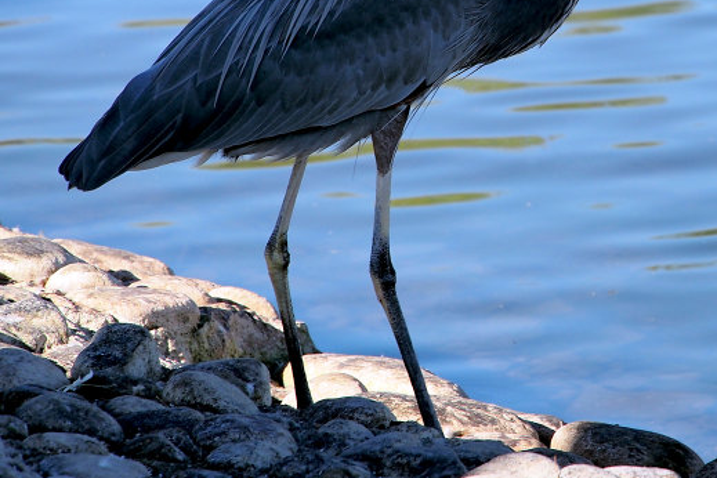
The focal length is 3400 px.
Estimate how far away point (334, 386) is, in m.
11.703
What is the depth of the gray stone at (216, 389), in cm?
1025.0
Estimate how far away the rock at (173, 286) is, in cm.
1282.8
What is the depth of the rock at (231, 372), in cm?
1097.7
